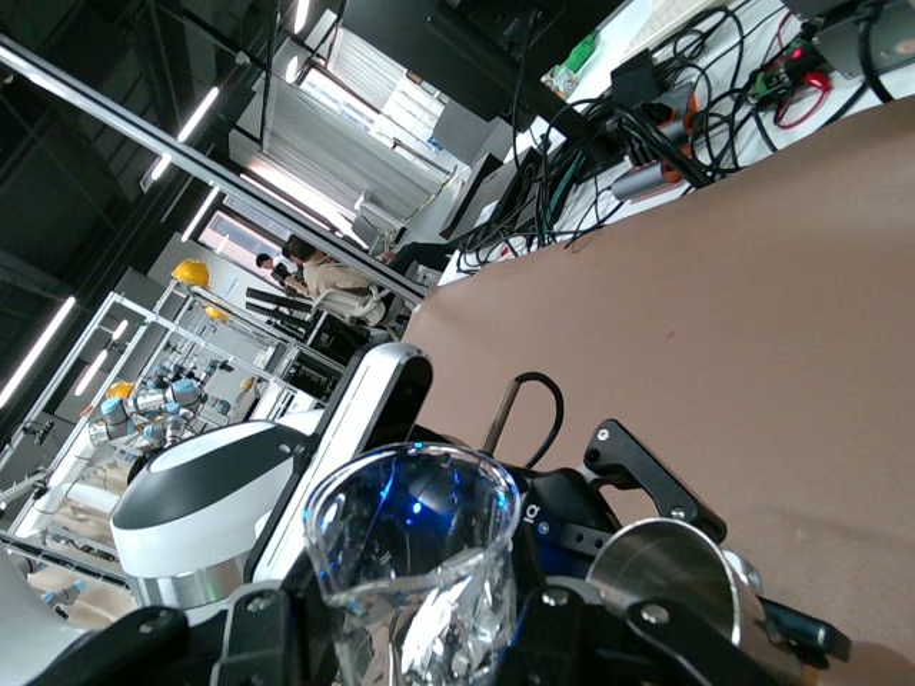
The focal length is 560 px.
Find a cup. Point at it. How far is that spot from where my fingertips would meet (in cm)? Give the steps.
Where the fingertips would meet: at (424, 546), depth ~ 16.4 cm
Cup: at (411, 525), depth ~ 15.0 cm
Ahead = object depth - fingertip depth = 15.0 - 16.4 = -1.4 cm
Right of the fingertips ~ -0.3 cm
Down from the fingertips ~ -1.1 cm
Distance = sqrt(ahead**2 + right**2 + down**2) = sqrt((-1.4)**2 + (-0.3)**2 + (-1.1)**2) = 1.8 cm
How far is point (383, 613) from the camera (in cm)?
11.7
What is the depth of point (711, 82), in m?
0.67
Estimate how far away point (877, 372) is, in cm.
31.3
